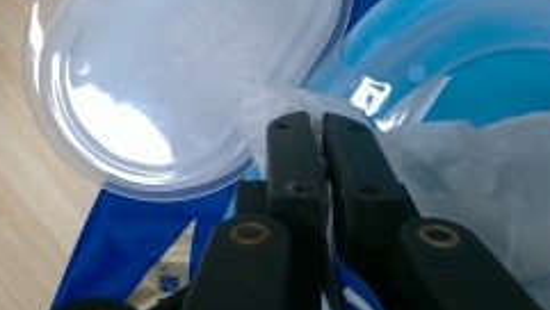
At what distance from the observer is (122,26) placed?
0.116m

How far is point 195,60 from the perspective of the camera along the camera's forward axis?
0.119 meters

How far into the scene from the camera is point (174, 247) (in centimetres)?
12.4

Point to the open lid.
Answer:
(181, 60)

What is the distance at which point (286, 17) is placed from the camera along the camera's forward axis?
0.388ft

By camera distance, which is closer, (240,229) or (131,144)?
(240,229)

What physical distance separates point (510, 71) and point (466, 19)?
1.5 centimetres

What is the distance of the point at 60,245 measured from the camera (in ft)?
0.533

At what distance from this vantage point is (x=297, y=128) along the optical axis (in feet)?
0.310

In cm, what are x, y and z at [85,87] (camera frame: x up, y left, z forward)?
(1.6, 4.6, 11.8)

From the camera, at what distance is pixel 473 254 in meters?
0.066

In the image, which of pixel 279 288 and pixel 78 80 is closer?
pixel 279 288

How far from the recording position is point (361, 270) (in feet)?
0.255

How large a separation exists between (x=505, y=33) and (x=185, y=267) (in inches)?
3.63

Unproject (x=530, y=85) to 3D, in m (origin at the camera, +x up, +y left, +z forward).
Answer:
(0.014, -0.050, 0.097)

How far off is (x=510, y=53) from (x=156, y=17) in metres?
0.081

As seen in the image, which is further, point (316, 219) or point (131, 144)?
point (131, 144)
